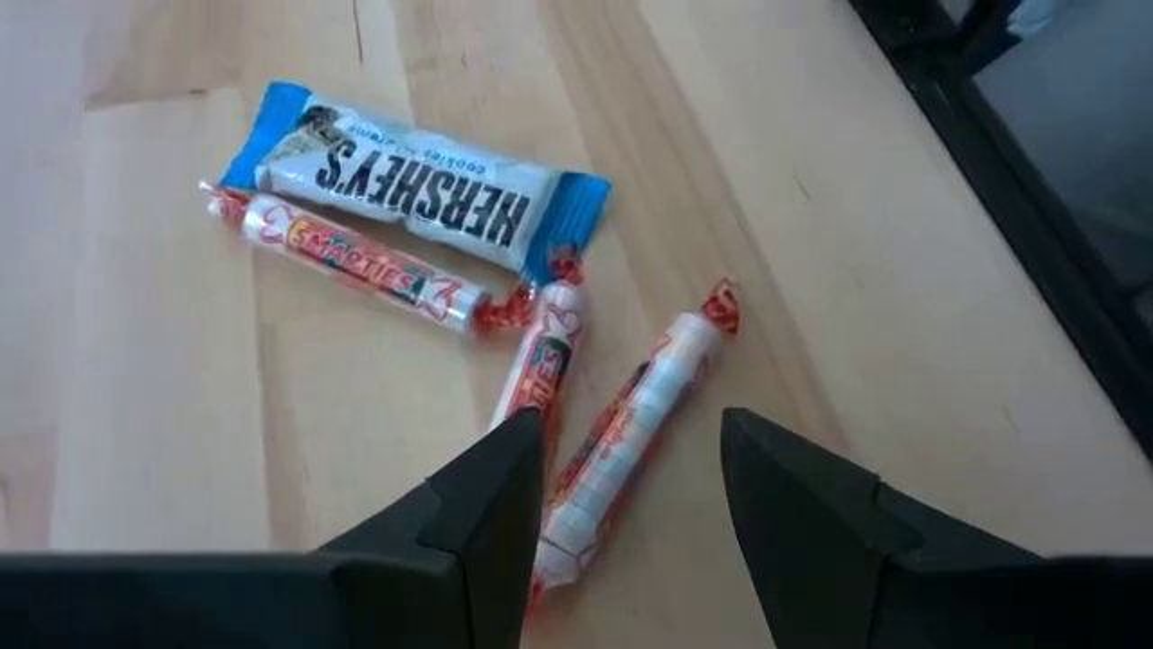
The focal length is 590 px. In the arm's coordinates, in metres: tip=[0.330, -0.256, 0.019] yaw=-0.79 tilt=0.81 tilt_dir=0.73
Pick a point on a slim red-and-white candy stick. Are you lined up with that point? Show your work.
Slim red-and-white candy stick: pixel (606, 466)
Spot straight below the gripper: (628, 447)
Error right in the image ≈ -0.004 m
Error up in the image ≈ -0.004 m
Image right, in the arm's axes = (cos(yaw), sin(yaw)) = (cos(-0.79), sin(-0.79)) = (0.704, -0.710)
Image up, in the arm's axes = (-sin(yaw), cos(yaw)) = (0.710, 0.704)
Move = error right · image right + error up · image up = -0.004 · (0.704, -0.710) + (-0.004) · (0.710, 0.704) = (-0.006, 0.000) m
New position = tip + move = (0.330, -0.256) + (-0.006, 0.000) = (0.324, -0.256) m
Length of the move = √((-0.006)² + 0.000²) = 0.006 m
Lined up (within 0.02 m)? 0.006 < 0.02, so yes
